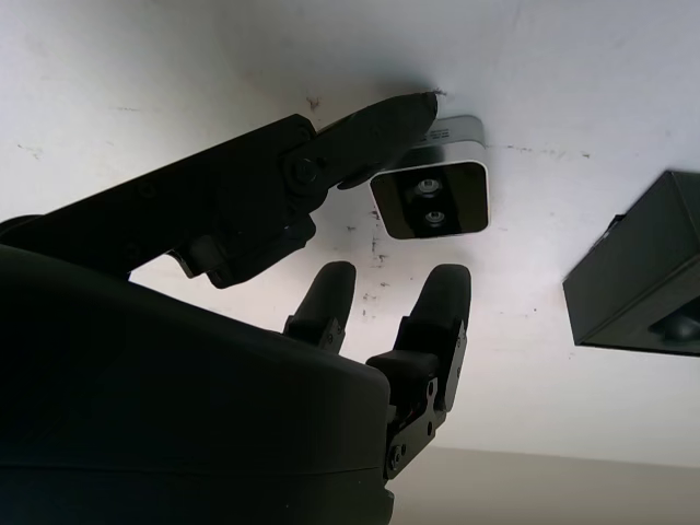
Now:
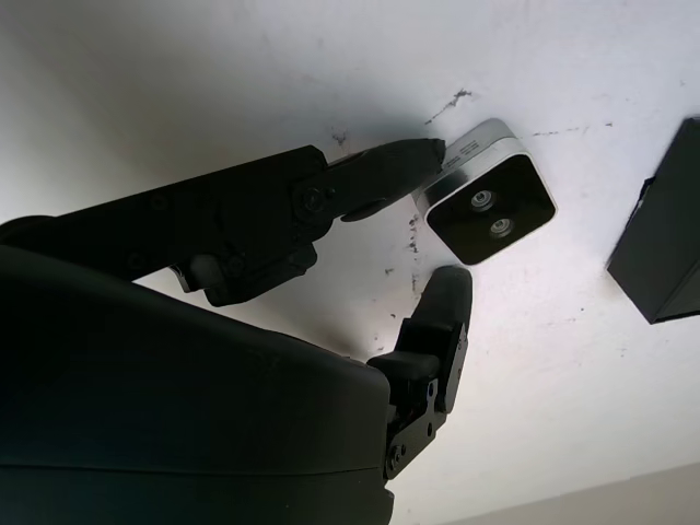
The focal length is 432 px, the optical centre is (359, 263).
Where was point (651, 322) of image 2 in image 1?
[576, 343]
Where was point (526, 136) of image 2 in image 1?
[497, 146]
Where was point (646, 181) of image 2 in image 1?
[617, 216]
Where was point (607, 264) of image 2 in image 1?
[564, 279]
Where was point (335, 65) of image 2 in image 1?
[312, 35]
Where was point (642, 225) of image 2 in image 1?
[600, 256]
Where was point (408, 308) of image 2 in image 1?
[366, 264]
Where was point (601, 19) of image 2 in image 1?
[592, 54]
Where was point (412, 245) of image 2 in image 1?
[375, 212]
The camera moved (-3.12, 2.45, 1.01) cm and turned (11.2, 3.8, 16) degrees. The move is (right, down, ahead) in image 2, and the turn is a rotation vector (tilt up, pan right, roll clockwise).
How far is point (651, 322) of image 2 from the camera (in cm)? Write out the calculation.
In image 1: (576, 343)
Lens distortion: small
Without the rotation = (576, 343) rotated by (-11.2, -3.8, -16) degrees = (575, 368)
Shift in x = 575 − 651 = -76 px
Pixels from centre = 575 − 359 = 216 px
Depth = (focal length × move right − pixels from centre × move ahead) / shift = (432 × (-3.12) − 216 × 1.01) / (-76) = (-1347.84 − 218.16) / (-76) = -1566 / (-76) = 20.6 cm
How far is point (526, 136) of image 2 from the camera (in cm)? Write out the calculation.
In image 1: (497, 146)
Lens distortion: small
Without the rotation = (497, 146) rotated by (-11.2, -3.8, -16) degrees = (438, 206)
Shift in x = 438 − 526 = -88 px
Pixels from centre = 438 − 359 = 79 px
Depth = (focal length × move right − pixels from centre × move ahead) / shift = (432 × (-3.12) − 79 × 1.01) / (-88) = (-1347.84 − 79.79) / (-88) = -1427.63 / (-88) = 16.2 cm
